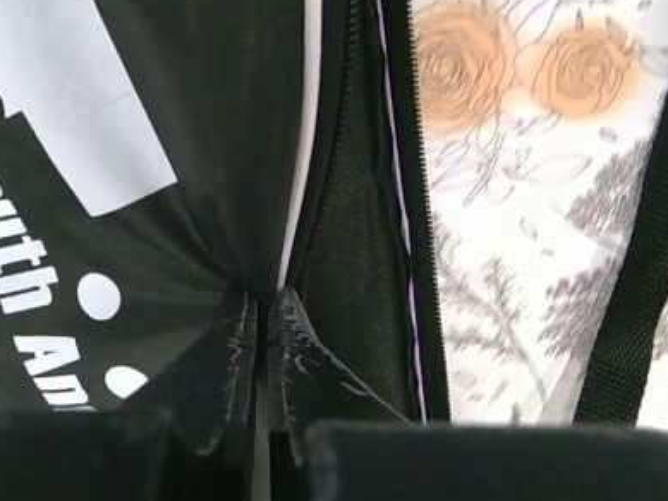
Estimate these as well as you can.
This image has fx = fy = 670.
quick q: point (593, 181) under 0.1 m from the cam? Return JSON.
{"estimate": false}
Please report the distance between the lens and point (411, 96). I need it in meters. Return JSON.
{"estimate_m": 0.195}
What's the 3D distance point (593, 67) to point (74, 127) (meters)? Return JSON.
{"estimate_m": 0.152}
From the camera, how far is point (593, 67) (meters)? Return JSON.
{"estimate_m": 0.205}
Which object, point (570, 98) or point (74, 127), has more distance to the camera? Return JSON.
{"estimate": "point (570, 98)"}
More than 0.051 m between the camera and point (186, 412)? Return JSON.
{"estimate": true}
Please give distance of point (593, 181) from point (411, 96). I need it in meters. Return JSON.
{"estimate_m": 0.068}
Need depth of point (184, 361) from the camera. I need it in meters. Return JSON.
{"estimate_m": 0.099}
